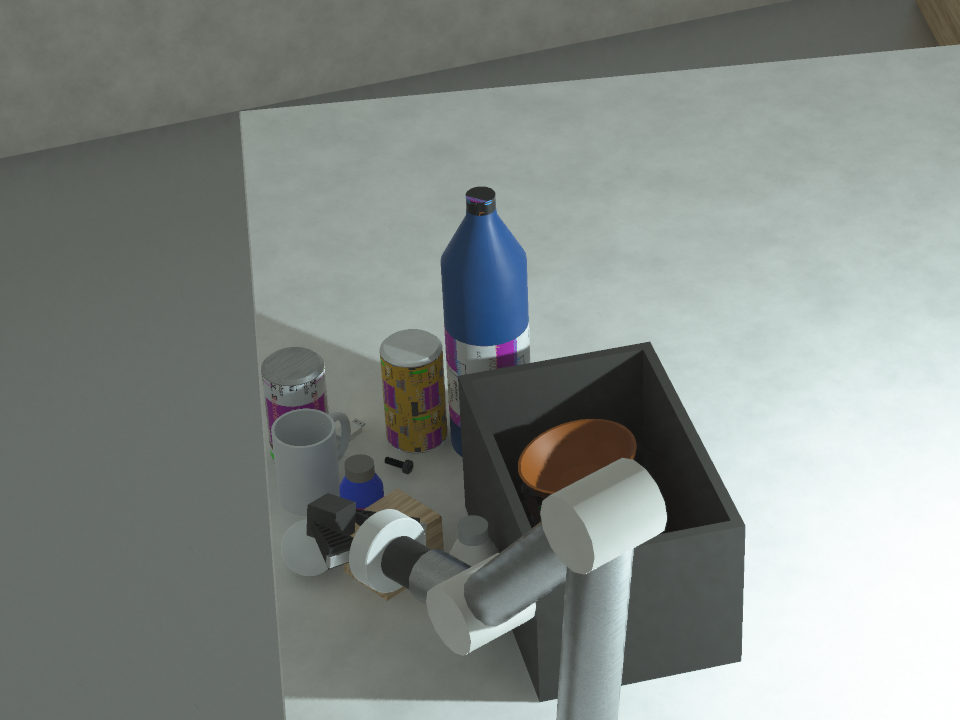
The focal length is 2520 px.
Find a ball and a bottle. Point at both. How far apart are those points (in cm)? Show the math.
Ball: pixel (302, 551), depth ≈ 249.6 cm
Bottle: pixel (482, 299), depth ≈ 253.8 cm
Gap across the image ≈ 30.8 cm
Depth gap = 253.8 − 249.6 = 4.2 cm
Total distance = √(gap across the image² + depth gap²) = √(30.8² + 4.2²) = 31.1 cm
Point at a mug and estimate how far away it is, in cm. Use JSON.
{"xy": [308, 456], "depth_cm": 256.2}
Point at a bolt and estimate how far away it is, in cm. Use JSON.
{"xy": [400, 464], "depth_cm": 265.5}
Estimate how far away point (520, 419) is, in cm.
254.7
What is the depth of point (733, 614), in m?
2.37
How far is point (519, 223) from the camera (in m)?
3.04
